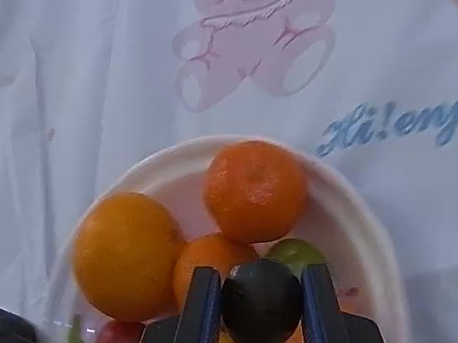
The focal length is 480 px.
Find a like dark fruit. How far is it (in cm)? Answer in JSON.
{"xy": [262, 305], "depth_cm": 11.3}
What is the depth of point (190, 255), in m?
0.202
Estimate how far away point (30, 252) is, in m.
0.286
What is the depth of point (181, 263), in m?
0.203
